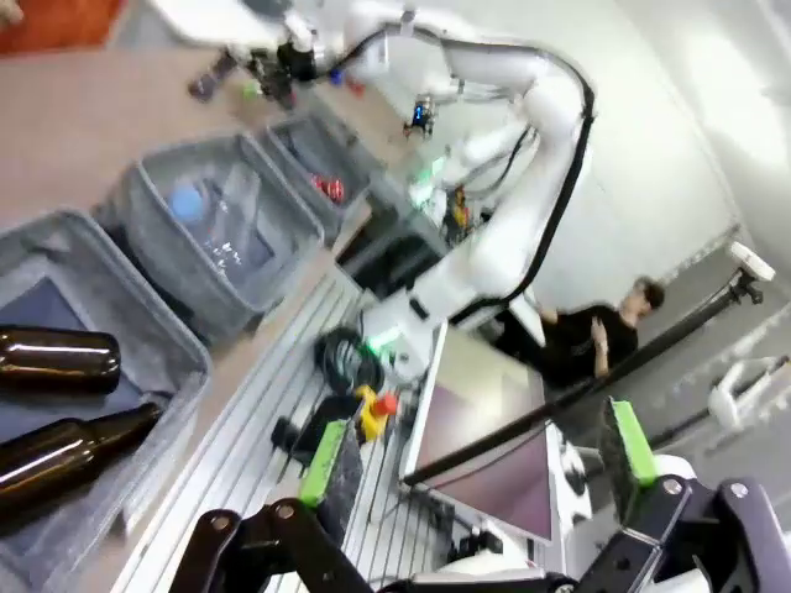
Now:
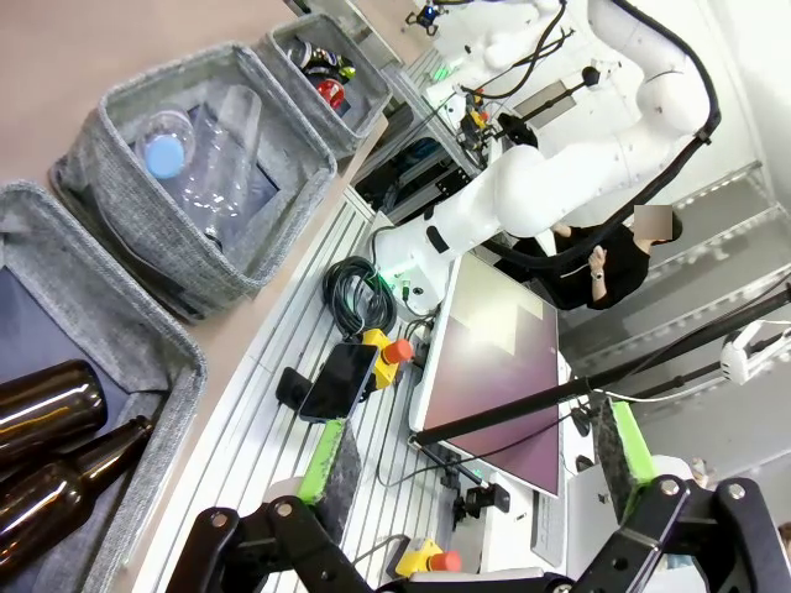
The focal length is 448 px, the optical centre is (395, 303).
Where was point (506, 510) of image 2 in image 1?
[499, 555]
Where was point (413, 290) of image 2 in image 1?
[399, 357]
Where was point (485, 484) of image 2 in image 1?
[476, 531]
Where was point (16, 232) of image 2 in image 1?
[58, 251]
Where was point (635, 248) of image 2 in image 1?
[622, 324]
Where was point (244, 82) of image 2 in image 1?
[245, 163]
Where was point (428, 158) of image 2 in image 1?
[413, 255]
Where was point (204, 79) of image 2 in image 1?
[211, 160]
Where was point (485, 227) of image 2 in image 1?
[462, 292]
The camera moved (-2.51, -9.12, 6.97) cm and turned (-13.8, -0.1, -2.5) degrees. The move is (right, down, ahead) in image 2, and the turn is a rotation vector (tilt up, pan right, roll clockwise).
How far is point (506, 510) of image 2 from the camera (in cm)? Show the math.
Match in image 1: (499, 555)
Lens distortion: too large to triangulate
Depth by eye: about 74.1 cm
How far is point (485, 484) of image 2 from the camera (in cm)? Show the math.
Match in image 1: (476, 531)
Lens distortion: too large to triangulate
Depth by eye: about 80.4 cm
